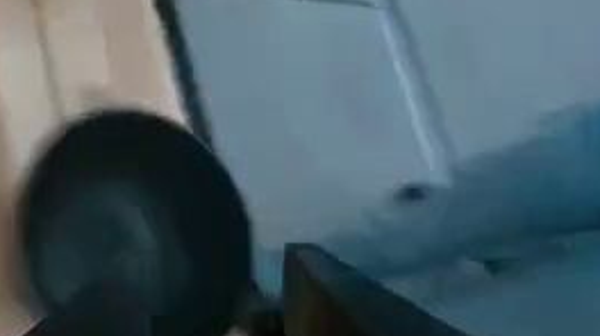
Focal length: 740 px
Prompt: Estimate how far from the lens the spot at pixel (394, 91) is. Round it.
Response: about 2.3 m

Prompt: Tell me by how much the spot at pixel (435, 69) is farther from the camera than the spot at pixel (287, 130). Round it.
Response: about 0.6 m

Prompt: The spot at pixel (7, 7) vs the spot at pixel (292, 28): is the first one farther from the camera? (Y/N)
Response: N

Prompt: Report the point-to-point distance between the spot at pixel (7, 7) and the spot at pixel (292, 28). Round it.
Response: about 1.6 m

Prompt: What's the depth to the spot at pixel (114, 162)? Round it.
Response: about 0.4 m

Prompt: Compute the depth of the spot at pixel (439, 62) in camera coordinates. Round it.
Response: about 2.5 m

